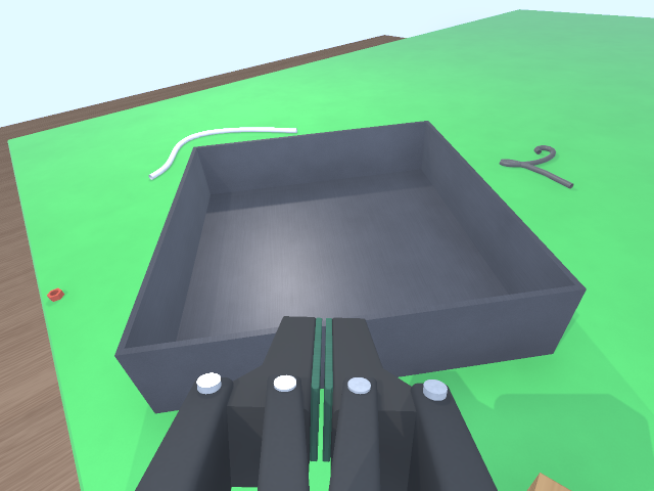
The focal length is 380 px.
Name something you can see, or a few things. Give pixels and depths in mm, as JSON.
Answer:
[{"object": "nut", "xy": [55, 295], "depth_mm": 305}, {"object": "bin", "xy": [340, 260], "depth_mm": 318}]

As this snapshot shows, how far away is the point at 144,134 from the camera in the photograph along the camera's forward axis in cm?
58.7

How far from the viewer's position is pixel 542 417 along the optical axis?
20.8cm

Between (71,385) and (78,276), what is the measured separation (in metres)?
0.118

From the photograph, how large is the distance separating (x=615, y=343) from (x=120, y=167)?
55.4 centimetres

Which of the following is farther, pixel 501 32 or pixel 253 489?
pixel 501 32

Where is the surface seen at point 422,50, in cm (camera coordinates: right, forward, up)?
(22.8, 89.6, 46.5)

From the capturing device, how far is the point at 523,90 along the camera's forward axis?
0.629 m

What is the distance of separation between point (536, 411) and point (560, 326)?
51mm

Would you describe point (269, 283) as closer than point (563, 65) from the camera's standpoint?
Yes

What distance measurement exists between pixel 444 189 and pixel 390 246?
9.4 cm

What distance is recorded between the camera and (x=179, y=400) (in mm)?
220

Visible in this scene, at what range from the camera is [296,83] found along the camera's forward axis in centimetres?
75.2

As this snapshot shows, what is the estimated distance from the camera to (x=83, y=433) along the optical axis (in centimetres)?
21.9

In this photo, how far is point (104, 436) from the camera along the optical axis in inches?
8.53

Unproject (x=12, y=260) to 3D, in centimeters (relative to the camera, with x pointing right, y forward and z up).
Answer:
(-160.1, 191.2, -7.6)

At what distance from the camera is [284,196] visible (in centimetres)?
40.6

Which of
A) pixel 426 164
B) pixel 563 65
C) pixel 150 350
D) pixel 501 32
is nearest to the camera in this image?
pixel 150 350
